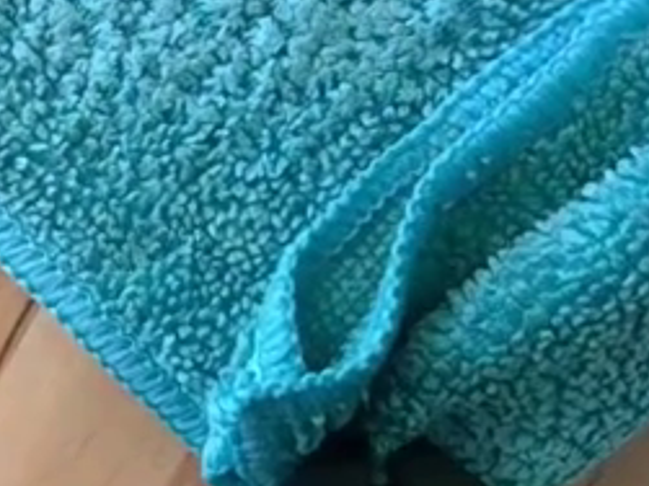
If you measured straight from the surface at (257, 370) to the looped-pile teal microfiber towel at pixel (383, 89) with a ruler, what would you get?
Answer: ~4 centimetres.
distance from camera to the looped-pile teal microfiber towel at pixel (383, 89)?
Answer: ~11 centimetres.
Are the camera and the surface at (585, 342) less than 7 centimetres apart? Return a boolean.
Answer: False
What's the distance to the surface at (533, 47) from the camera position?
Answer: ~11 centimetres.
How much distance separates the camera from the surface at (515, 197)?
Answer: ~11 centimetres.
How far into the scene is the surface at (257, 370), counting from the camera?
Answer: ~10 centimetres.
